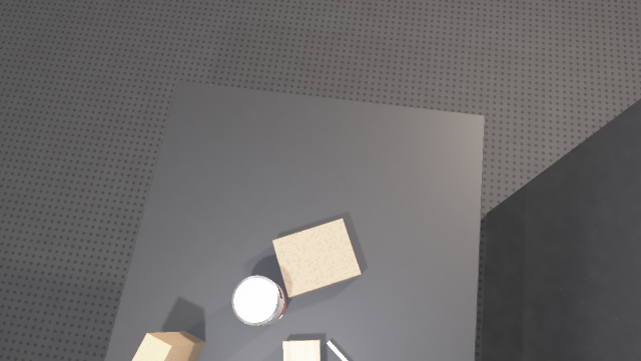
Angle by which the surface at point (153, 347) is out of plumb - 90 deg
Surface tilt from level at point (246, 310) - 0 deg
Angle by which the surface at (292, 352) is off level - 0 deg
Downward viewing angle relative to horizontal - 73 deg
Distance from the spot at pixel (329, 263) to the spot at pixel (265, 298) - 5.2 inches
